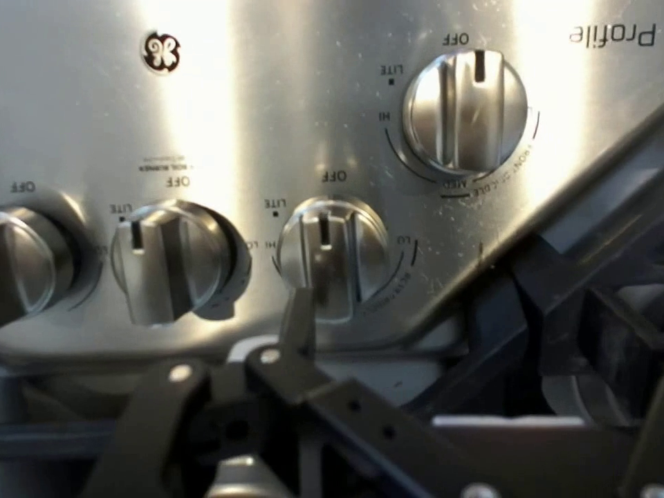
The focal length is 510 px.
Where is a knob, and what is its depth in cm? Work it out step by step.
Pixel: (465, 106)
Edges: (403, 112), (527, 112)
Size in pixels = 527 - 403 = 124 px
True size: about 4.2 cm
Depth = focal length * true size / size in pixels = 510 * 4.2 / 124 = 17.3 cm
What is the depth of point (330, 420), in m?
0.087
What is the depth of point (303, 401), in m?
0.093
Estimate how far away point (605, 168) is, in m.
0.206
